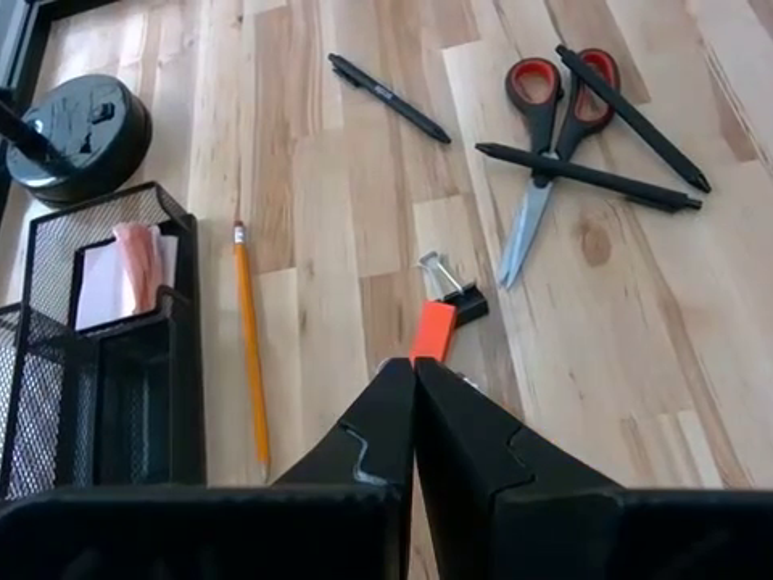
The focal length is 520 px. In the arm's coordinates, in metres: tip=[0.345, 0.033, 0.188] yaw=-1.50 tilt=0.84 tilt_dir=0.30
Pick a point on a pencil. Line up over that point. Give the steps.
Pencil: pixel (247, 303)
Going straight down, the gripper lands at: (485, 491)
Gap right in the image ≈ -0.151 m
Gap up in the image ≈ 0.127 m
Image right, in the arm's axes = (cos(yaw), sin(yaw)) = (cos(-1.50), sin(-1.50)) = (0.071, -0.997)
Image up, in the arm's axes = (-sin(yaw), cos(yaw)) = (0.997, 0.071)
Move = gap right · image right + gap up · image up = -0.151 · (0.071, -0.997) + 0.127 · (0.997, 0.071) = (0.116, 0.160) m
Goal = tip + move = (0.345, 0.033) + (0.116, 0.160) = (0.461, 0.193) m
Distance to move = √(0.116² + 0.160²) = 0.198 m
Lined up before the move (within 0.02 m)? 0.198 ≥ 0.02, so no
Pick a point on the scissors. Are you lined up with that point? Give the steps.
Scissors: pixel (590, 113)
Going straight down, the gripper lands at: (485, 491)
Gap right in the image ≈ 0.097 m
Gap up in the image ≈ 0.245 m
Image right, in the arm's axes = (cos(yaw), sin(yaw)) = (cos(-1.50), sin(-1.50)) = (0.071, -0.997)
Image up, in the arm's axes = (-sin(yaw), cos(yaw)) = (0.997, 0.071)
Move = gap right · image right + gap up · image up = 0.097 · (0.071, -0.997) + 0.245 · (0.997, 0.071) = (0.251, -0.079) m
Goal = tip + move = (0.345, 0.033) + (0.251, -0.079) = (0.596, -0.046) m
Distance to move = √(0.251² + (-0.079)²) = 0.263 m
Lined up (within 0.02 m)? 0.263 ≥ 0.02, so no
